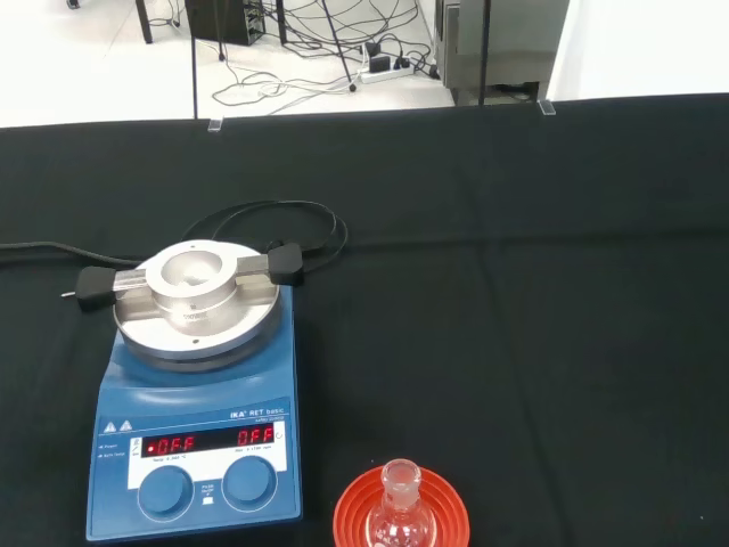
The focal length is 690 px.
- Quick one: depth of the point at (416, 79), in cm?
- Roughly 276.6 cm.
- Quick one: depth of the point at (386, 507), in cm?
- Roughly 47.1 cm.
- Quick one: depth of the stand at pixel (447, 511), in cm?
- Roughly 50.0 cm.
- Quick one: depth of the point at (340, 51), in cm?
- Roughly 286.8 cm.
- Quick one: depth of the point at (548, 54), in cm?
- Roughly 225.3 cm.
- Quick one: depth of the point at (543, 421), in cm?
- Roughly 60.8 cm.
